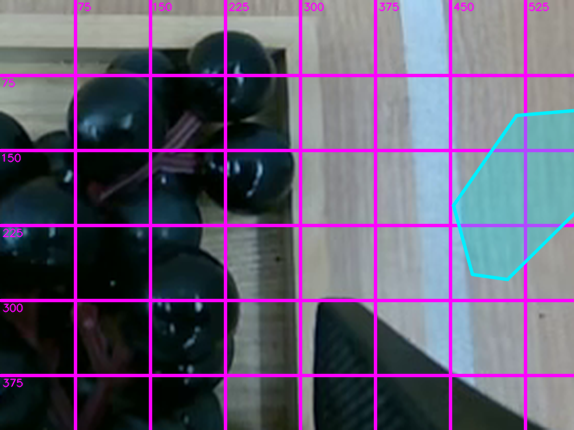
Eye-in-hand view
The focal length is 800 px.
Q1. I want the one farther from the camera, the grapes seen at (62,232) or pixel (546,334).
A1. pixel (546,334)

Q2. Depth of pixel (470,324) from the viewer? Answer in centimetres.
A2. roughly 21.3 cm

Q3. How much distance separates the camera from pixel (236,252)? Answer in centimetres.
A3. roughly 19.5 cm

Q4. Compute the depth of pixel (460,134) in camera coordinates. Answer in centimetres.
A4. roughly 21.5 cm

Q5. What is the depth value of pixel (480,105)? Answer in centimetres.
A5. roughly 21.6 cm

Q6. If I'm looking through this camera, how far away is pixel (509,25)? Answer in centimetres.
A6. roughly 21.9 cm

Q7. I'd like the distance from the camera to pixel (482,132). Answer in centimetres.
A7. roughly 21.6 cm

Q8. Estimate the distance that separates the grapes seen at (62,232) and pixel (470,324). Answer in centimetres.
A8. roughly 11.4 cm

